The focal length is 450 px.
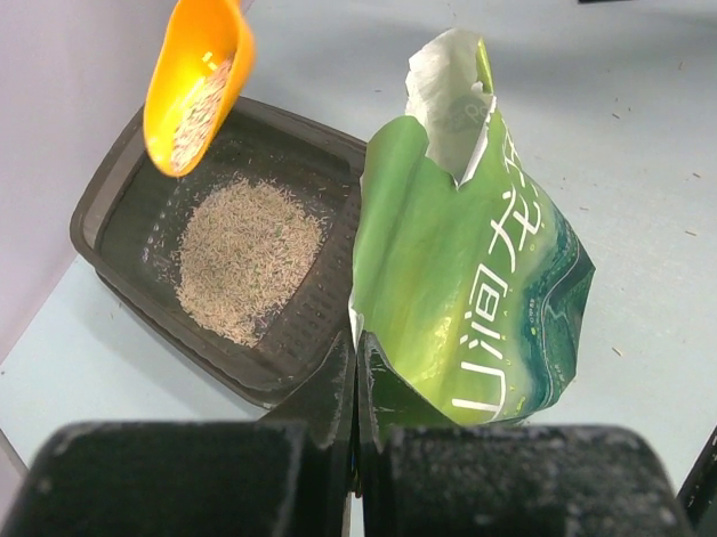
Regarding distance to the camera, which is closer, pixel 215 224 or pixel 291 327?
pixel 291 327

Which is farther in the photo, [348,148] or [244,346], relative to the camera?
[244,346]

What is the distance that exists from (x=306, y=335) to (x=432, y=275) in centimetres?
26.7

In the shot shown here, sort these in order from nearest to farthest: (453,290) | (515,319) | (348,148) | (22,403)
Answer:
(453,290) → (515,319) → (348,148) → (22,403)

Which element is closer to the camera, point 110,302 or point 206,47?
point 206,47

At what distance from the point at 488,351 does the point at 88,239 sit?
16.32 inches

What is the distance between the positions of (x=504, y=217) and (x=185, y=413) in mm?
399

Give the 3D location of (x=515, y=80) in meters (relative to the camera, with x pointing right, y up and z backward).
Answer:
(0.165, 0.198, -0.466)

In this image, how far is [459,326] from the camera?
197mm

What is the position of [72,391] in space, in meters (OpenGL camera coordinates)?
(-0.344, -0.148, -0.533)

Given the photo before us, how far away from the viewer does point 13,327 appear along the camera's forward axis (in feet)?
1.918

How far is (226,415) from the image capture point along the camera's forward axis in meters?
0.457

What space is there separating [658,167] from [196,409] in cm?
50.8

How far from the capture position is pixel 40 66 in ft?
1.578

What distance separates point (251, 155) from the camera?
523 millimetres

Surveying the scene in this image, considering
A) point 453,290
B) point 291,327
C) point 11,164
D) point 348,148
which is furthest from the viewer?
point 11,164

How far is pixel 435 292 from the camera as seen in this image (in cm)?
18.9

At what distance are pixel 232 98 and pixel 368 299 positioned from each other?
20.8cm

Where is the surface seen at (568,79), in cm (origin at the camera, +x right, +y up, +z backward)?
(21.2, 19.2, -44.8)

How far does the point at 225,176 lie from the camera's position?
0.526 m

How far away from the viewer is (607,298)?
0.378 m

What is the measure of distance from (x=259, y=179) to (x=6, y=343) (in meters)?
0.414

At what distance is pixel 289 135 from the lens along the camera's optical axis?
1.419 feet
